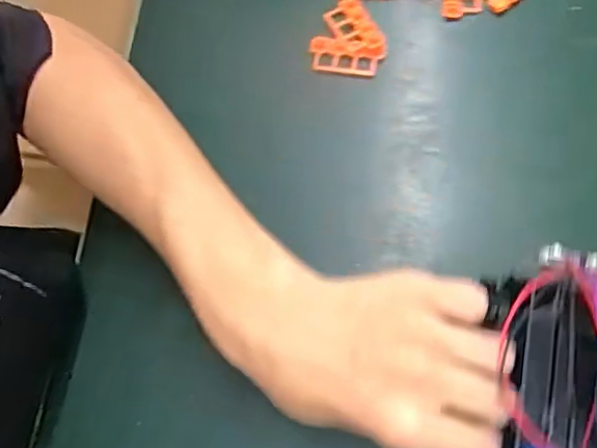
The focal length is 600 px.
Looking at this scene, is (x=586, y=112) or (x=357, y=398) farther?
(x=586, y=112)

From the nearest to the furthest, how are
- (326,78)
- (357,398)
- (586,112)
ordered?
1. (357,398)
2. (586,112)
3. (326,78)

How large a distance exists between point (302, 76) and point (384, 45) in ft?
0.212

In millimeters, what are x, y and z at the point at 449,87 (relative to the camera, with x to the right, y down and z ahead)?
(108, -98, 412)

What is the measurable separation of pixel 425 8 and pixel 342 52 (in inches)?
2.96

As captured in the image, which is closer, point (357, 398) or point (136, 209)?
point (357, 398)

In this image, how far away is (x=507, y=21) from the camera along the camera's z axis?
0.423 meters

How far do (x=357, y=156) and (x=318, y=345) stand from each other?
0.179 m

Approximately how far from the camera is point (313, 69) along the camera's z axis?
433mm

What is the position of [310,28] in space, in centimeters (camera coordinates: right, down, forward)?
(1.0, -14.6, 44.2)

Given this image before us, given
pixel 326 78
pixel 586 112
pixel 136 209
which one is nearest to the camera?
pixel 136 209

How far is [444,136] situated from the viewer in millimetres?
403

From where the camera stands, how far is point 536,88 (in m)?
0.400

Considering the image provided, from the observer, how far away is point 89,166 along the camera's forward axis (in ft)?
1.090

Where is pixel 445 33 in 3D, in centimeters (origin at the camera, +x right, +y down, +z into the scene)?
(11.0, -14.2, 42.8)

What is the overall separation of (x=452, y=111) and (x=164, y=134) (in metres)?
0.195

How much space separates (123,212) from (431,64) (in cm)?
23.3

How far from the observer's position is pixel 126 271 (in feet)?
1.361

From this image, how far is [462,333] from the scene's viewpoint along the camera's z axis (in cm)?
25.8

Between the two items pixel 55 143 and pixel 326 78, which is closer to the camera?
pixel 55 143

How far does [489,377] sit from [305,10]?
30.6cm

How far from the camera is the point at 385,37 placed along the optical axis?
1.408 ft

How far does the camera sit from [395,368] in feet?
0.817
